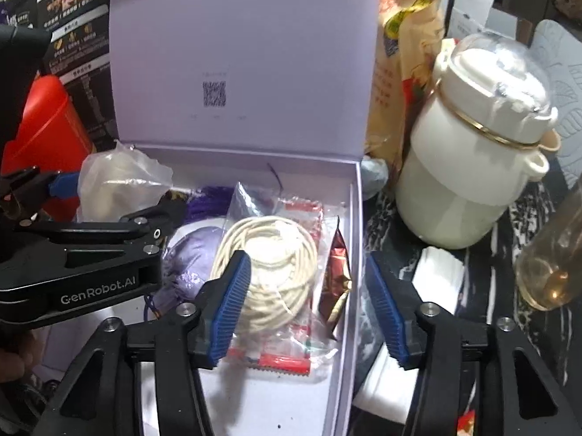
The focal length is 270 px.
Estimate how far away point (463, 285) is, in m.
0.19
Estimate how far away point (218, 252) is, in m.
0.16
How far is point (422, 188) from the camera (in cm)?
18.4
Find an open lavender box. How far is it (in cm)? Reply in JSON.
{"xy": [344, 324], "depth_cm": 14.5}
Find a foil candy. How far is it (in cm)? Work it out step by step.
Location: (336, 280)
Opposite edges: (323, 278), (352, 284)
Span in the image = √((352 − 323)² + (284 − 278)²) = 30 px
Physical span ≈ 1.7 cm
Distance from the camera = focal length × physical span ÷ span in the image = 270 × 1.7 ÷ 30 = 15.3 cm
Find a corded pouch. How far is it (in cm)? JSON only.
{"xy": [191, 260], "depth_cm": 16.4}
